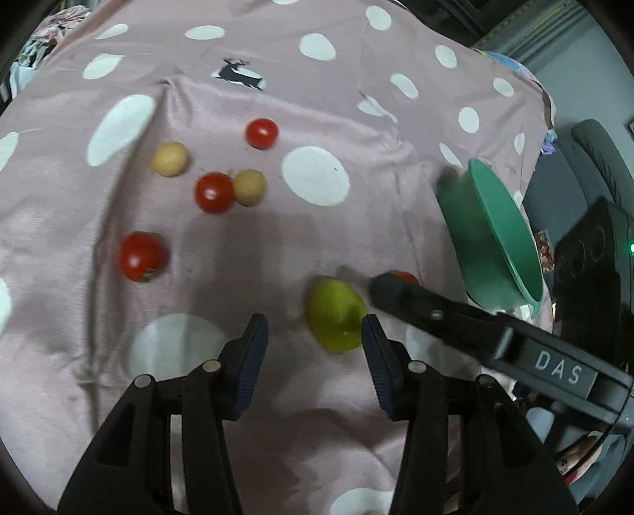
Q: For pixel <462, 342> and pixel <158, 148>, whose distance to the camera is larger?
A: pixel <158, 148>
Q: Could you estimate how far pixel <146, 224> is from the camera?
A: 128 millimetres
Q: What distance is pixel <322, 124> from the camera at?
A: 214 millimetres
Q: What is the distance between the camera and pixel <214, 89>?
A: 160 millimetres
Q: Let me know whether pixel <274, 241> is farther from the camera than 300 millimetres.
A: no
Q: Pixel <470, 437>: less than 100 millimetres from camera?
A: yes
